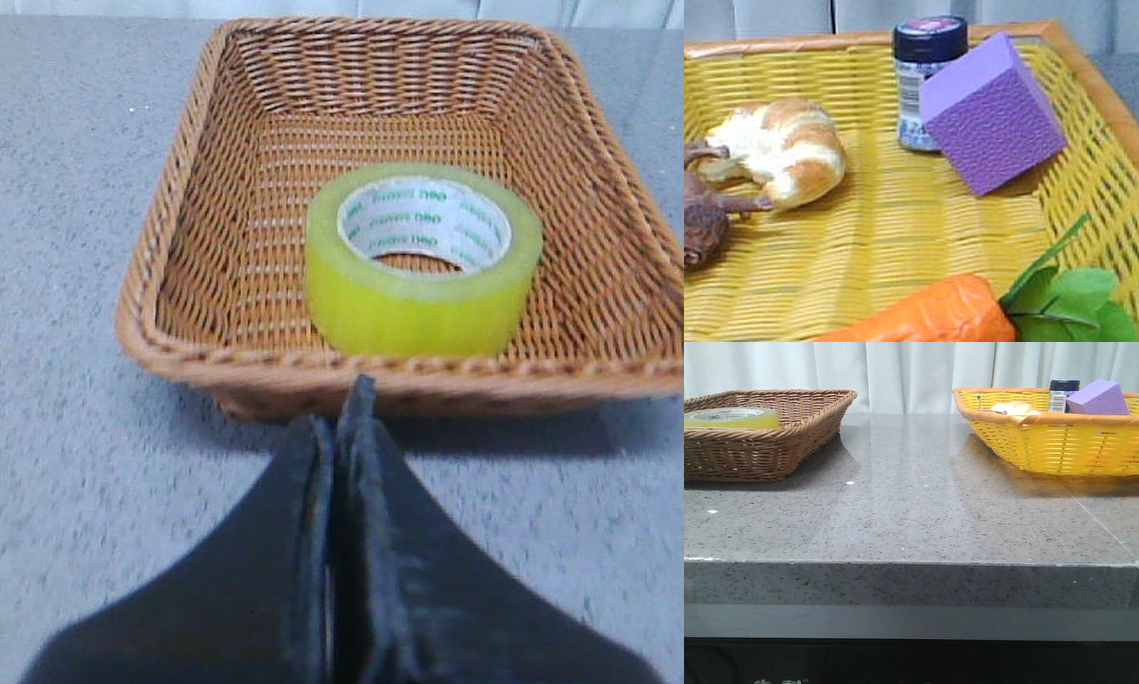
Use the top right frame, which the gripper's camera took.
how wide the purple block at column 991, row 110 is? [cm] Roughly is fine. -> I'd estimate 6 centimetres.
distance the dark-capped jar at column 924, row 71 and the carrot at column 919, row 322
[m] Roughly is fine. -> Straight line: 0.25 metres.
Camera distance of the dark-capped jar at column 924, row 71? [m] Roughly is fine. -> Its depth is about 0.52 metres.
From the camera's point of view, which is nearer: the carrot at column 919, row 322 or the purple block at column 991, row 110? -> The carrot is nearer.
